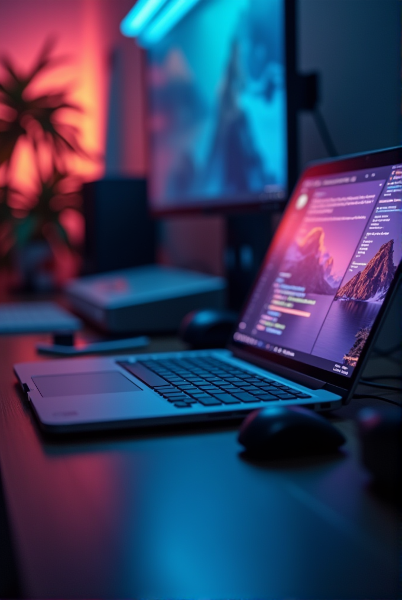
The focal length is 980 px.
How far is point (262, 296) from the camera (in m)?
1.039
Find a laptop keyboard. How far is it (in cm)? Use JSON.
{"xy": [208, 382], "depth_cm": 86.9}
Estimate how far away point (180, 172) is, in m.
1.584
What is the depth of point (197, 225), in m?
1.877
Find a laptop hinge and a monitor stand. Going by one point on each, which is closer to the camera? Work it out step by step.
Laptop hinge: at (284, 372), depth ≈ 90.7 cm
Monitor stand: at (246, 251), depth ≈ 139.1 cm
Compare the depths: 90.7 < 139.1
Closer to the camera: laptop hinge
